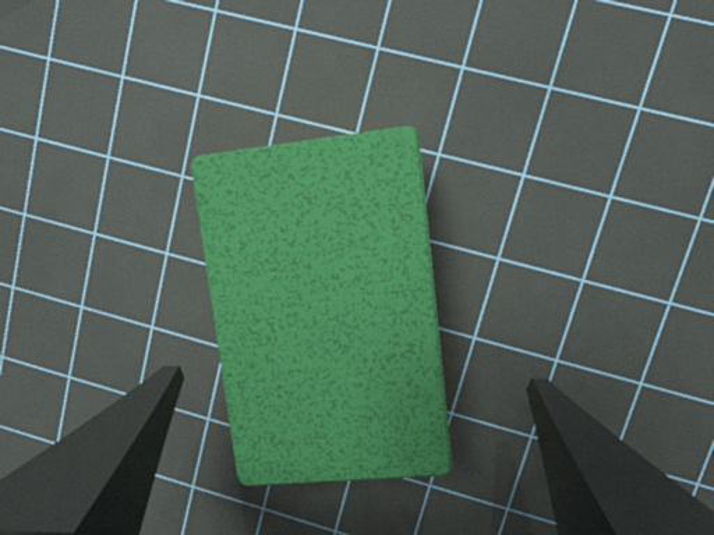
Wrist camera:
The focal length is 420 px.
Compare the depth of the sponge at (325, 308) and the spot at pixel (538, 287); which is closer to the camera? The sponge at (325, 308) is closer to the camera.
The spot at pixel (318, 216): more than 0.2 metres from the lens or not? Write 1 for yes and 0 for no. 0
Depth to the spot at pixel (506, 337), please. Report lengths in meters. Approximately 0.144 metres.
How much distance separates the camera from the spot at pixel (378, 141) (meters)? Roughly 0.110 metres from the viewpoint.
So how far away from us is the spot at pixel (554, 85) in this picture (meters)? Looks like 0.134 metres.
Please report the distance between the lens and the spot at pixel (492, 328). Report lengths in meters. Looks like 0.144 metres.
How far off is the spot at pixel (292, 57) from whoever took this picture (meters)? Roughly 0.141 metres from the viewpoint.
